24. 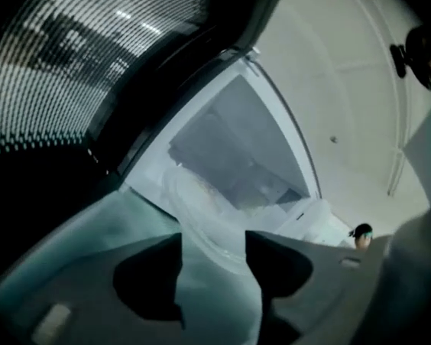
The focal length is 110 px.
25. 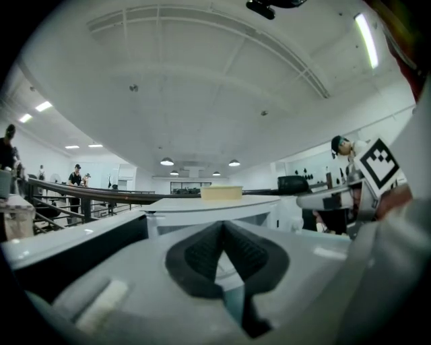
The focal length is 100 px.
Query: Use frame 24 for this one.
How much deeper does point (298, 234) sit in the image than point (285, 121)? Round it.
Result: around 8 cm
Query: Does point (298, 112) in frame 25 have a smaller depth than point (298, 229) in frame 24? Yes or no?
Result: no
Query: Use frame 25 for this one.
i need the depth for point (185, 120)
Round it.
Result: around 318 cm
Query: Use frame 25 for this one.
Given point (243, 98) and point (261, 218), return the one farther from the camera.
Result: point (243, 98)
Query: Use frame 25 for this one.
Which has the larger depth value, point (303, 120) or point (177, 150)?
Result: point (177, 150)
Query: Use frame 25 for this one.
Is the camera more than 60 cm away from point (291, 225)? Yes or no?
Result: no
